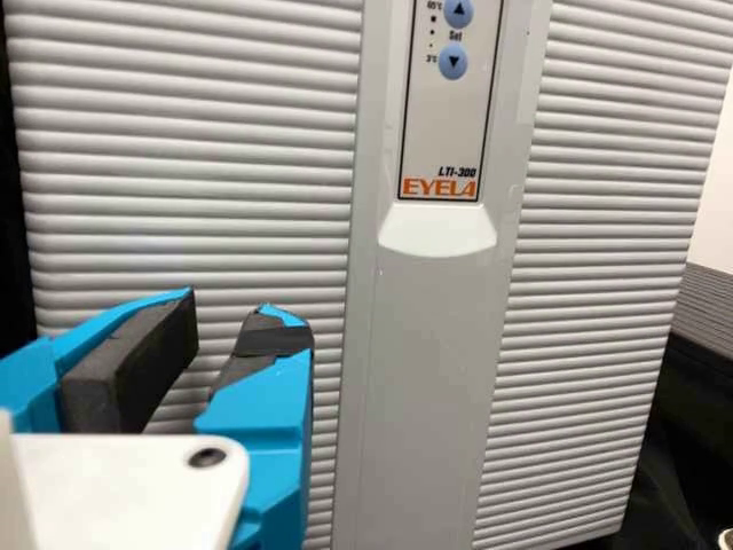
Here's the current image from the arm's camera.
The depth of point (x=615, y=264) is 269 mm.
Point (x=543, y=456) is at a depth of 290 mm.
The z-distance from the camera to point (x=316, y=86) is 199 mm.
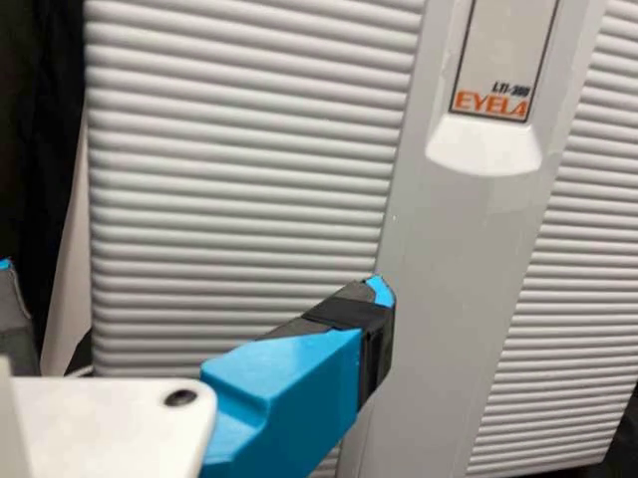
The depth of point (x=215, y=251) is 188 mm.
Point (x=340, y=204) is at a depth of 193 mm.
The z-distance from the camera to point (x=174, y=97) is 165 mm.
